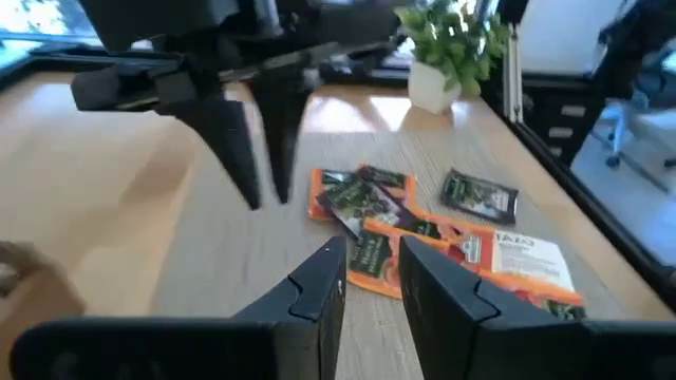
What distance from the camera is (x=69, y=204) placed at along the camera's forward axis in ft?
0.990

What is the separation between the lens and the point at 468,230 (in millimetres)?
308

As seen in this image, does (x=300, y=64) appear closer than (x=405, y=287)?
No

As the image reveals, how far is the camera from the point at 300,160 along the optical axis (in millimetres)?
385

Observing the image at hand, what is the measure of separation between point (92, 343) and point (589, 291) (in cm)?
33.1

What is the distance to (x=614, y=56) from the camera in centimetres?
57.4

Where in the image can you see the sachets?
(411, 228)

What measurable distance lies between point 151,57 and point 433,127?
453 mm

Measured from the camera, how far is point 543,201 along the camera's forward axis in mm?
361

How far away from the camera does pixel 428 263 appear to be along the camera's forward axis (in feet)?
0.273

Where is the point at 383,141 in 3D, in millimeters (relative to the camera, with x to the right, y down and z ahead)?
(54, -64, 431)

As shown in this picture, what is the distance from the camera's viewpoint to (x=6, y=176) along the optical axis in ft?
1.060

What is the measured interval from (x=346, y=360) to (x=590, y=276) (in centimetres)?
22.0

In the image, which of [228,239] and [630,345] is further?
[228,239]

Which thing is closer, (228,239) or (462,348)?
(462,348)

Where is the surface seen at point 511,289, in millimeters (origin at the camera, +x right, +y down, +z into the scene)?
(128, 73, 256)

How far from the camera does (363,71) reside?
1.852 feet

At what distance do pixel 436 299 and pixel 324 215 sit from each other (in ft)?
0.798
